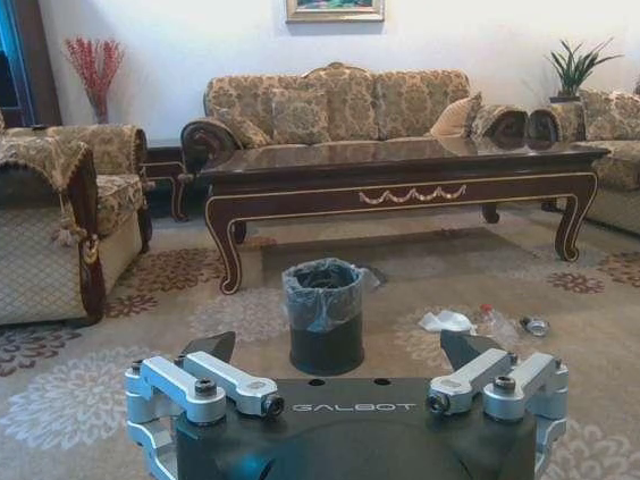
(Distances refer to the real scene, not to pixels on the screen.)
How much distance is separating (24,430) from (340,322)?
0.835 meters

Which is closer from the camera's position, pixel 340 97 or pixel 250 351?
pixel 250 351

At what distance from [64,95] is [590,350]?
12.362 feet

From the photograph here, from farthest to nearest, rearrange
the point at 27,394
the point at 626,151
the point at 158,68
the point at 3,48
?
1. the point at 158,68
2. the point at 3,48
3. the point at 626,151
4. the point at 27,394

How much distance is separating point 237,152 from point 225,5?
1.696 metres

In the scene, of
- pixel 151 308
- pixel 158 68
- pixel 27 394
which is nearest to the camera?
pixel 27 394

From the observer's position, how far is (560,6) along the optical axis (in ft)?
12.369

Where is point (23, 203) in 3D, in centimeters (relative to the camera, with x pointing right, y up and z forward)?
(-90.2, 11.1, 134.3)

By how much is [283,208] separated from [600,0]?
3.777m

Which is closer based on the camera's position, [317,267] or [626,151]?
[317,267]

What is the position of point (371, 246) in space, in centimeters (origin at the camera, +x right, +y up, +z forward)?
(27.5, -3.6, 238.9)

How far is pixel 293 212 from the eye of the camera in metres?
1.724

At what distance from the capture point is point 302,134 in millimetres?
3272

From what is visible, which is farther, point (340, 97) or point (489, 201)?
point (340, 97)

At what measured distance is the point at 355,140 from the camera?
3474mm

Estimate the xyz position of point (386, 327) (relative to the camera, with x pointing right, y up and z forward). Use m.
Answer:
(0.226, -0.298, 1.530)

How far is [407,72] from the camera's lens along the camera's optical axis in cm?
351.6

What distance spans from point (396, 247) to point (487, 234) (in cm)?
56.2

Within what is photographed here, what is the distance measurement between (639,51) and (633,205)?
2399mm

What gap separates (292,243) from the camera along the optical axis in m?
2.487

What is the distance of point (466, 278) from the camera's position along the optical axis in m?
1.907

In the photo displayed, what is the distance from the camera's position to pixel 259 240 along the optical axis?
2583mm

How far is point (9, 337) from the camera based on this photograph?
1550 millimetres
